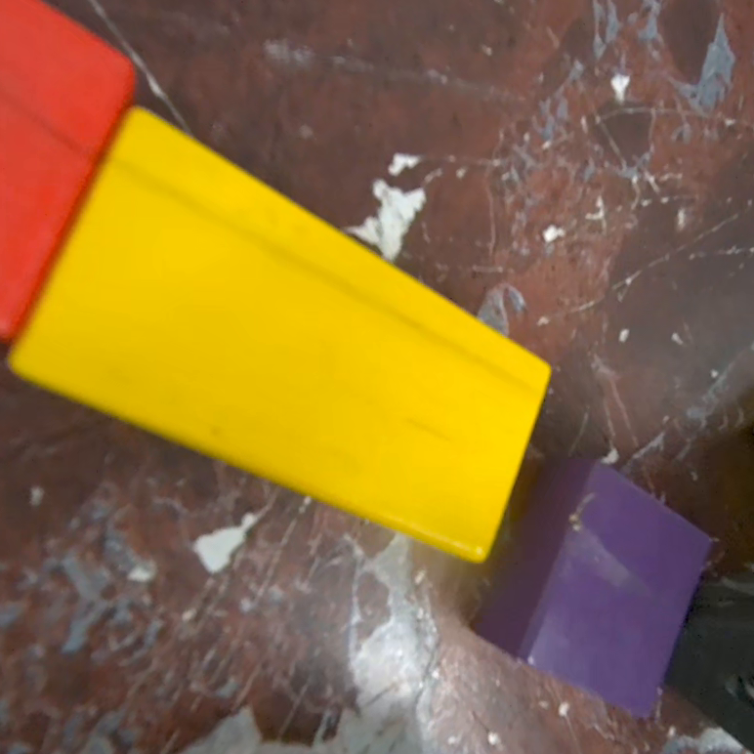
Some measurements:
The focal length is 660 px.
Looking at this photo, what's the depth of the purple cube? The distance between the camera and the purple cube comes out to 0.100 metres.
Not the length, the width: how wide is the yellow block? To grasp the yellow block, the gripper must open about 0.029 metres.
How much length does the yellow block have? The longest visible dimension of the yellow block is 0.058 metres.
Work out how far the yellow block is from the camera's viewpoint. Looking through the camera, the yellow block is about 0.073 metres away.
